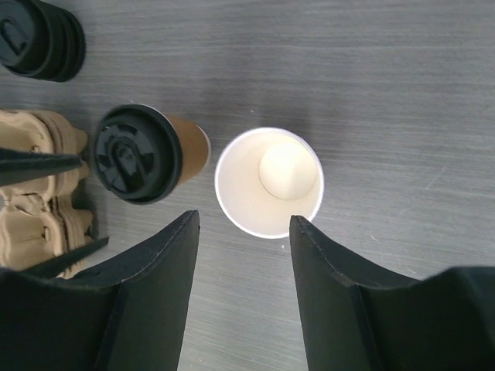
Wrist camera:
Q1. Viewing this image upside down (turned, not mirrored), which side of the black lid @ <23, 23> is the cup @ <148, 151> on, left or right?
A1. left

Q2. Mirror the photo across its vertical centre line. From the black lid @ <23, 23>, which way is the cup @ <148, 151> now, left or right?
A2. left

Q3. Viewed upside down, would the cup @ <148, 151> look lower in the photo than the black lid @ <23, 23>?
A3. no

